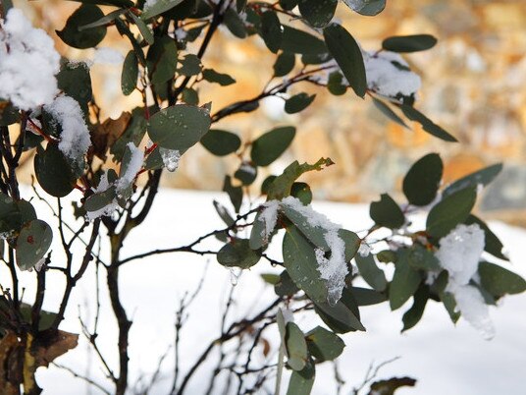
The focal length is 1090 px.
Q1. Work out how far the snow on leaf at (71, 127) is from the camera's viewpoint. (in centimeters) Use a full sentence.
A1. The picture puts the snow on leaf at (71, 127) at a depth of 68.3 centimetres.

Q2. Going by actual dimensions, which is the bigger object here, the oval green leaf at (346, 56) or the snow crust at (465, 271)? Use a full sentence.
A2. If the oval green leaf at (346, 56) and the snow crust at (465, 271) were placed side by side, the bigger would be the snow crust.

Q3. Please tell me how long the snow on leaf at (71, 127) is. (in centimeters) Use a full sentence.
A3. Judging from the image, the snow on leaf at (71, 127) is about 4.0 centimetres long.

